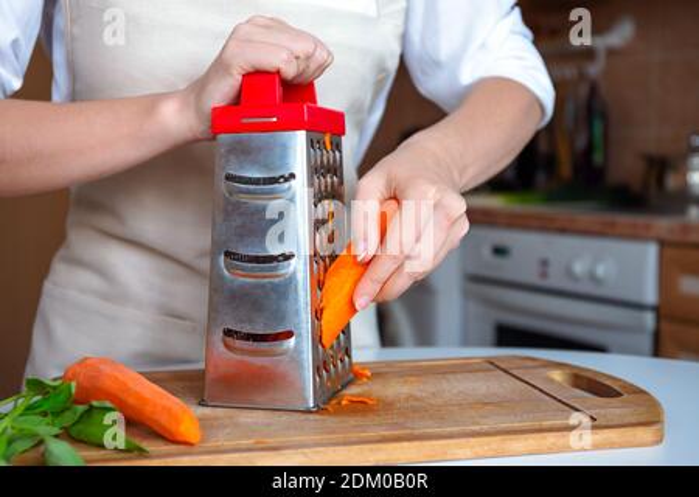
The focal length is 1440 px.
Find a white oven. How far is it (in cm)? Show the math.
Position in the image: (559, 291)
Endpoints: (465, 281), (657, 300)
Size in pixels = sqrt((657 - 465)**2 + (300 - 281)**2) = 193 px
Actual size ~ 56.0 cm
Distance = focal length * actual size / size in pixels = 1440 * 56.0 / 193 = 417.8 cm
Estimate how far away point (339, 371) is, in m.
2.077
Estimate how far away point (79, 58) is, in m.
2.405
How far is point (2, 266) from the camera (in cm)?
536.8
